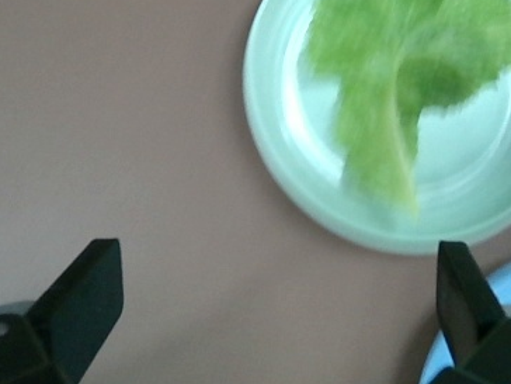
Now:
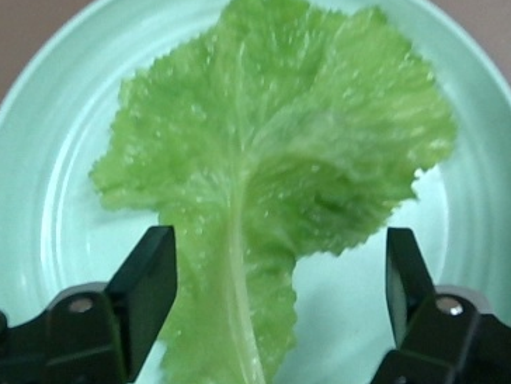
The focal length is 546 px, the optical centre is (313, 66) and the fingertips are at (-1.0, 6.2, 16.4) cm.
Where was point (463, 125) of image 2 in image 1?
out of view
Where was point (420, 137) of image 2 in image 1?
[502, 52]
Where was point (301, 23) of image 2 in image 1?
out of view
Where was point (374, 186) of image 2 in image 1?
[473, 80]
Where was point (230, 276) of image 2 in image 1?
[388, 122]
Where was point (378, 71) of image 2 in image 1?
[479, 7]
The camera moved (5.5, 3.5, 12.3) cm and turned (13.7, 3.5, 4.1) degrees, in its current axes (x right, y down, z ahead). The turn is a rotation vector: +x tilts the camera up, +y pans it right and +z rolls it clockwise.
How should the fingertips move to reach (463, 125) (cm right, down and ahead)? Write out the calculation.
In image 1: out of view, so can't triangulate
Estimated depth ≈ 21.7 cm
Right of the camera = (x - centre x) × depth / focal length = (463 - 313) × 21.7 / 546 = 6.0 cm
Down from the camera = (y - centre y) × depth / focal length = (125 - 66) × 21.7 / 546 = 2.3 cm
Offset = (right, down, depth) - fingertips = (6.0, 2.3, 21.7) - (-1.0, 6.2, 16.4) = (7.0, -3.9, 5.3) cm
Between the fingers? no
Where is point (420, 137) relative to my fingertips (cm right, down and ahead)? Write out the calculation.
In image 1: (502, 52)
Lens distortion: small
Corrected for the turn = (502, 52) rotated by (-13.7, -3.5, -4.1) degrees = (472, 171)
Shift in x = 472 - 420 = 52 px
Pixels from centre = 472 - 313 = 159 px
Depth = (focal length × move right - pixels from centre × move ahead) / shift = (546 × 5.5 - 159 × 12.3) / 52 = (3003 - 1955.7) / 52 = 1047.3 / 52 = 20.1 cm
Right of the camera = (x - centre x) × depth / focal length = (420 - 313) × 20.1 / 546 = 3.9 cm
Down from the camera = (y - centre y) × depth / focal length = (137 - 66) × 20.1 / 546 = 2.6 cm
Offset = (right, down, depth) - fingertips = (3.9, 2.6, 20.1) - (-1.0, 6.2, 16.4) = (4.9, -3.6, 3.7) cm
Between the fingers? no
